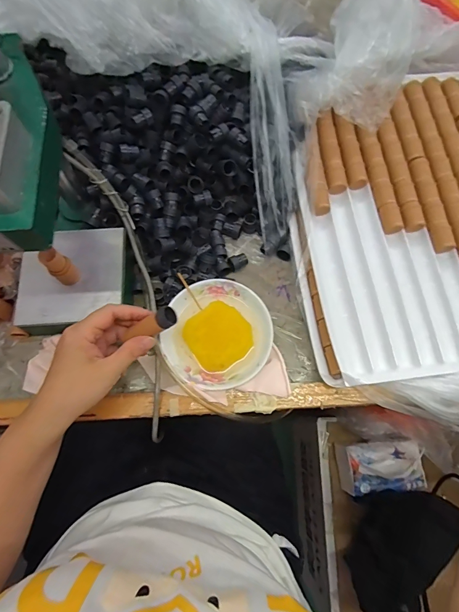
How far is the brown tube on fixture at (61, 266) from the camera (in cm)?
38.9
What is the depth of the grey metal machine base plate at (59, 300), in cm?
42.3
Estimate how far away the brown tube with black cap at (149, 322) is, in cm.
35.3
